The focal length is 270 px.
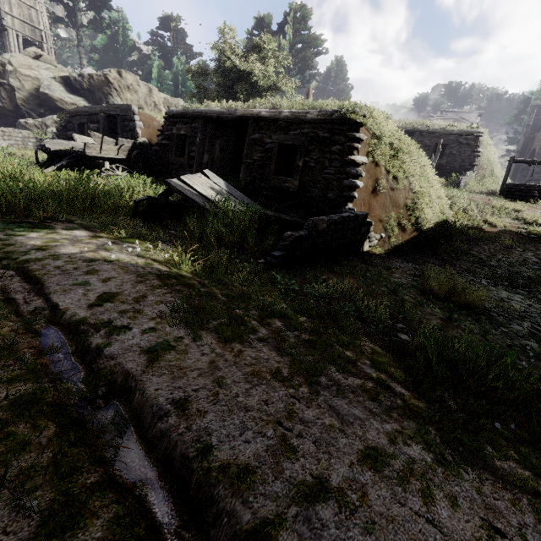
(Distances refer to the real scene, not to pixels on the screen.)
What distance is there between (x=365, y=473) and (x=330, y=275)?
3292 mm

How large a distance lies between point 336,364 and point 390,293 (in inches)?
90.3

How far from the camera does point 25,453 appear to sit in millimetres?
1354

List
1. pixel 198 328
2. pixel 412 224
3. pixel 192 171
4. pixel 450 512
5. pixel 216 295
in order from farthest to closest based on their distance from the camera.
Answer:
pixel 192 171 > pixel 412 224 > pixel 216 295 > pixel 198 328 > pixel 450 512

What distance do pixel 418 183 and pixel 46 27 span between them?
107 feet

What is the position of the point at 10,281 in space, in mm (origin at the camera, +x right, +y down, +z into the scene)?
(-2590, 105, 2695)

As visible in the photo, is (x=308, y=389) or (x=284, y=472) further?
(x=308, y=389)

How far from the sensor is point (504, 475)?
1630mm

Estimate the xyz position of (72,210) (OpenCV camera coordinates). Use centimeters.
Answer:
(-359, -108, 489)

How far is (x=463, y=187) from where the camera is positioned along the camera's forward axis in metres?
14.8

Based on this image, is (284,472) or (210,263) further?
(210,263)

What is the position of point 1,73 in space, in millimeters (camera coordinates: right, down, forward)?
(-16267, -11926, 16344)

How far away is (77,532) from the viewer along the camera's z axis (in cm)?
113

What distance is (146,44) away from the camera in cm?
3425

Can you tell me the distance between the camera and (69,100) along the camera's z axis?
17344 mm

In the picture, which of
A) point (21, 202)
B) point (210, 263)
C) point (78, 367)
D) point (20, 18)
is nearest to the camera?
point (78, 367)

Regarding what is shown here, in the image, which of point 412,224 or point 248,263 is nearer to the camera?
point 248,263

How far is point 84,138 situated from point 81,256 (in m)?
9.81

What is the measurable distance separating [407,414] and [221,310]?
5.90ft

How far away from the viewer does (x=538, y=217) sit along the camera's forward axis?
11055mm

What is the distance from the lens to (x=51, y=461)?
134cm

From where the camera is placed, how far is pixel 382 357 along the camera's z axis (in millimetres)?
2635

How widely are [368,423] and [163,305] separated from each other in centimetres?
206
